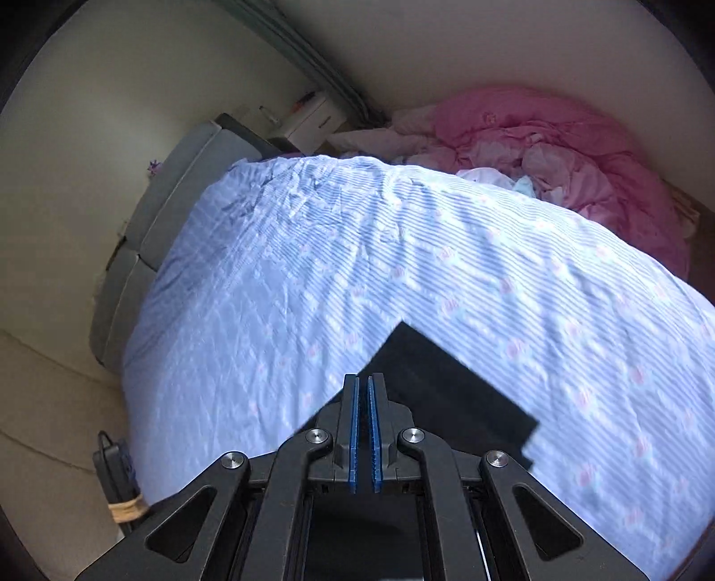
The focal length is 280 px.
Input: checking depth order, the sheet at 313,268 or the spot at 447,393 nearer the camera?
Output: spot at 447,393
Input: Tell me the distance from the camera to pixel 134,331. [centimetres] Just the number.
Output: 107.2
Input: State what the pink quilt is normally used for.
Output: keeping warm in bed
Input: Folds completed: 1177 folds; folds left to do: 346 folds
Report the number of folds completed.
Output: 1177 folds
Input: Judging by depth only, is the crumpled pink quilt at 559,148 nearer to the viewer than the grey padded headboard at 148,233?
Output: Yep.
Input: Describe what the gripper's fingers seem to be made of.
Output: They seem to be made of black plastic or metal, with blue strips along the inner edges.
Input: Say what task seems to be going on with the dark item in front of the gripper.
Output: possibly handling or folding dark fabric
